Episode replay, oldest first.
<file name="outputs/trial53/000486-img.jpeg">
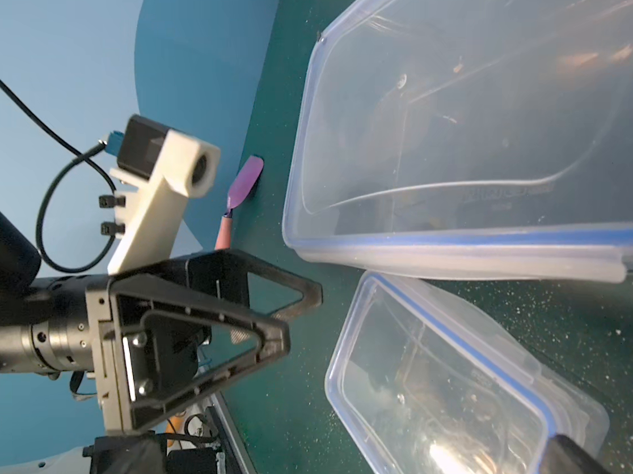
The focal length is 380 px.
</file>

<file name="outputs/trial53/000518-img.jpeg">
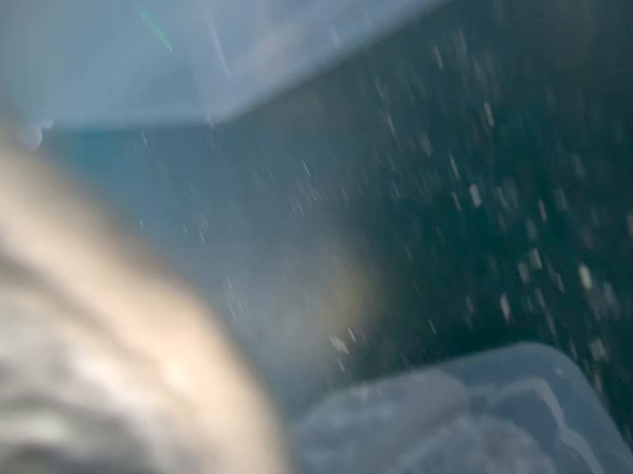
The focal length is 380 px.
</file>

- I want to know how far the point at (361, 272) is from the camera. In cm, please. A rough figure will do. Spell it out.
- Eleven centimetres
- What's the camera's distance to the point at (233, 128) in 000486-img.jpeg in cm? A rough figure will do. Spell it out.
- Seventy-one centimetres
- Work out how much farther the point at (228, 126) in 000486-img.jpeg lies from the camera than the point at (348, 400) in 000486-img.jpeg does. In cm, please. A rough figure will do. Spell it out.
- Forty-eight centimetres
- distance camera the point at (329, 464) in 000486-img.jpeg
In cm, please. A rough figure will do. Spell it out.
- Thirty-one centimetres
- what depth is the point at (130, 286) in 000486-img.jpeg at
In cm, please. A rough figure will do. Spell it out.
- Eighteen centimetres
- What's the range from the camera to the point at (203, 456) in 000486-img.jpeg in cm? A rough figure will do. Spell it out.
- Forty-seven centimetres
